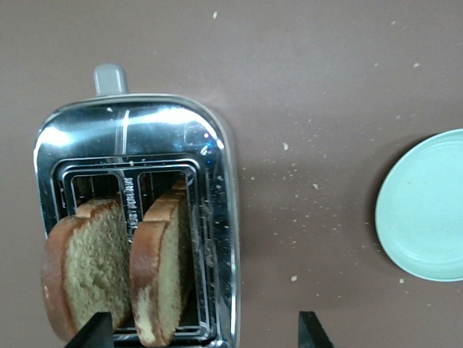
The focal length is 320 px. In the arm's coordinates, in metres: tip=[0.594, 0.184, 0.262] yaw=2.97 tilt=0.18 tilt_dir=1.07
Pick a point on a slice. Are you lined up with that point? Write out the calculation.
Slice: at (85, 276)
Going straight down, the gripper lands at: (219, 250)
Gap right in the picture ≈ -0.093 m
Gap up in the picture ≈ -0.007 m
Picture right, in the arm's axes = (cos(yaw), sin(yaw)) = (cos(2.97), sin(2.97)) = (-0.985, 0.171)
Picture up, in the arm's axes = (-sin(yaw), cos(yaw)) = (-0.171, -0.985)
Move = gap right × picture right + gap up × picture up = -0.093 × (-0.985, 0.171) + (-0.007) × (-0.171, -0.985) = (0.093, -0.009) m
Goal = tip + move = (0.594, 0.184) + (0.093, -0.009) = (0.687, 0.175) m
Distance to move = √(0.093² + (-0.009)²) = 0.093 m
Lined up (within 0.02 m)? 0.093 ≥ 0.02, so no
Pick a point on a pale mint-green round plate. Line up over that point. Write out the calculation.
Pale mint-green round plate: at (430, 199)
Going straight down, the gripper lands at: (219, 250)
Gap right in the picture ≈ 0.263 m
Gap up in the picture ≈ -0.009 m (as if seen from straight overhead; perspective puts the point's pixel above the landing spot)
Picture right, in the arm's axes = (cos(yaw), sin(yaw)) = (cos(2.97), sin(2.97)) = (-0.985, 0.171)
Picture up, in the arm's axes = (-sin(yaw), cos(yaw)) = (-0.171, -0.985)
Move = gap right × picture right + gap up × picture up = 0.263 × (-0.985, 0.171) + (-0.009) × (-0.171, -0.985) = (-0.258, 0.054) m
Goal = tip + move = (0.594, 0.184) + (-0.258, 0.054) = (0.336, 0.238) m
Distance to move = √((-0.258)² + 0.054²) = 0.264 m
Lined up before the move (within 0.02 m)? 0.264 ≥ 0.02, so no
